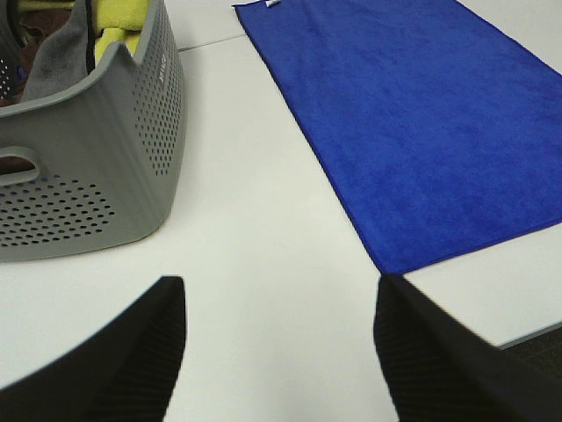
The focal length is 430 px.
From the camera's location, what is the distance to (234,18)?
0.734 m

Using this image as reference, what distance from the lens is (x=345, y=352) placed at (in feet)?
1.170

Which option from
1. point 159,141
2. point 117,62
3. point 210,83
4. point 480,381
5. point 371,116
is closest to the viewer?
point 480,381

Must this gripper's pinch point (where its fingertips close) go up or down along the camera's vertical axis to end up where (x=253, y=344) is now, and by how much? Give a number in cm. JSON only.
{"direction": "down", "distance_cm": 9.7}

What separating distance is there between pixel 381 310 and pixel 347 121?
17.53 inches

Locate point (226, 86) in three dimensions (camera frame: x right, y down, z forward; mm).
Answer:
(-74, -149, 614)

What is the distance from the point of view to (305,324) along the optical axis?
376 mm

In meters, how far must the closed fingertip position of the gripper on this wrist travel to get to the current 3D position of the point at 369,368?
0.261

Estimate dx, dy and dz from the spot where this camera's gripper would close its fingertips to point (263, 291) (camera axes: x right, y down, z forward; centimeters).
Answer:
(-1.4, 6.0, 27.9)

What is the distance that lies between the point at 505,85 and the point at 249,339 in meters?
0.445

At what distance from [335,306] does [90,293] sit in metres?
0.232

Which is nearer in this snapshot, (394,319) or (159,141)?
(394,319)

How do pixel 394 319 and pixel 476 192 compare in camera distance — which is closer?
pixel 394 319

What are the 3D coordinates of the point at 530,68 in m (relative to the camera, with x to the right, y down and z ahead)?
(0.328, -0.161, 0.571)

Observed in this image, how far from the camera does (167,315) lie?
101 millimetres

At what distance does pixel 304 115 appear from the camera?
556 millimetres

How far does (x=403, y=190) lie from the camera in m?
0.462

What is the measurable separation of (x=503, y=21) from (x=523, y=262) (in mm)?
419

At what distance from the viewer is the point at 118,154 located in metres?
0.365

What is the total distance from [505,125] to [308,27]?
0.333 meters

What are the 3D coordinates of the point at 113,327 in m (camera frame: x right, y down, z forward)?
(-0.034, 0.027, 0.088)

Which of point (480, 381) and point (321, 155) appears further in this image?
point (321, 155)

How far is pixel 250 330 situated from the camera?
377 millimetres

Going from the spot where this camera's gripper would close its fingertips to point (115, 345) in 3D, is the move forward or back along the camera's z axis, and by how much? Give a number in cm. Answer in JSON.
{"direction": "back", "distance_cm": 4.0}

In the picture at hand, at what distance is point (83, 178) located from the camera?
36.2cm

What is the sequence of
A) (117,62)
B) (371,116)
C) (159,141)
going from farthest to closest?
(371,116) > (159,141) > (117,62)

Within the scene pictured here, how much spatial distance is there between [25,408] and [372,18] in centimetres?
71.4
